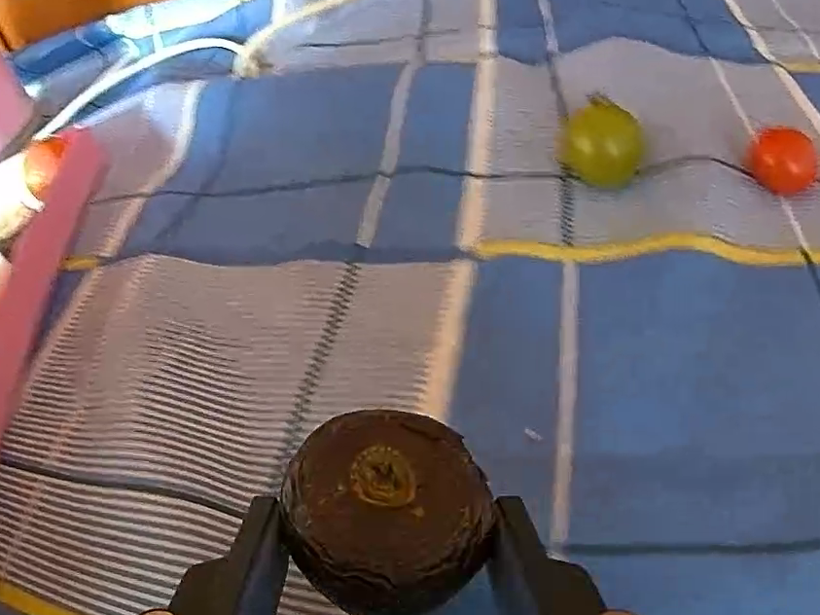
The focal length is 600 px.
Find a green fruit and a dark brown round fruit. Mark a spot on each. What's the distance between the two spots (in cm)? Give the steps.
Green fruit: at (600, 139), depth ≈ 20.3 cm
Dark brown round fruit: at (389, 508), depth ≈ 10.5 cm
Offset in the image plane ≈ 13.3 cm
Depth offset = 20.3 - 10.5 = 9.8 cm
Distance = sqrt(offset in the image plane^2 + depth offset^2) = sqrt(13.3^2 + 9.8^2) = 16.5 cm
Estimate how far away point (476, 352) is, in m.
0.182
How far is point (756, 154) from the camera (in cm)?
19.5
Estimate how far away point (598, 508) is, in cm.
13.9
